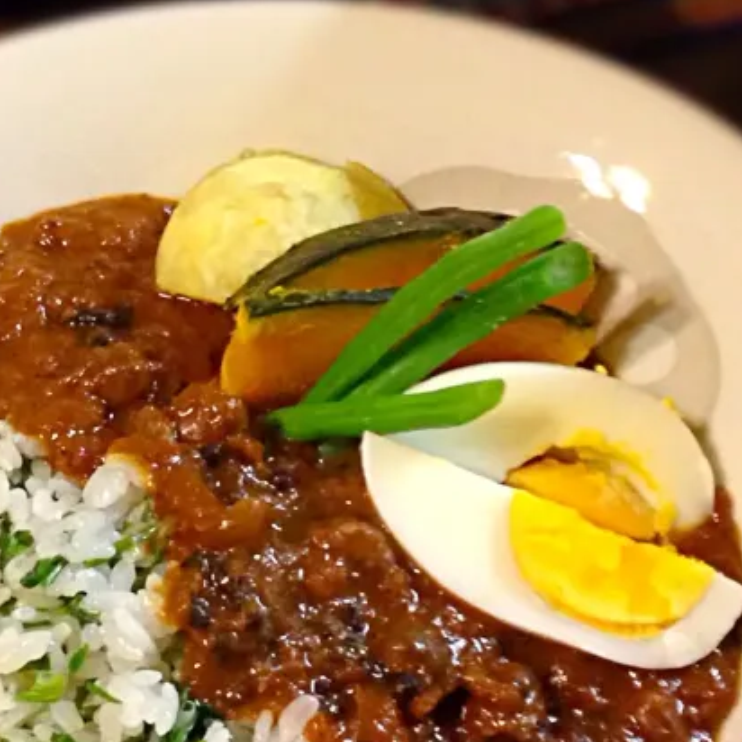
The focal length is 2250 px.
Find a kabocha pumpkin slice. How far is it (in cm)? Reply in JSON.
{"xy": [332, 321], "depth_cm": 31.6}
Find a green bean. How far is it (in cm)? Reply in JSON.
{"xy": [436, 294], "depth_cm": 30.7}
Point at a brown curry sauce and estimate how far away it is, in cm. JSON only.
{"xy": [337, 600], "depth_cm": 30.1}
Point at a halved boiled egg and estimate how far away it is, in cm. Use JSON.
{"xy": [564, 515], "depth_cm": 30.3}
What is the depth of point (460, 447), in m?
0.31
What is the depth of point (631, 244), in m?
0.32
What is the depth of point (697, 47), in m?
0.38
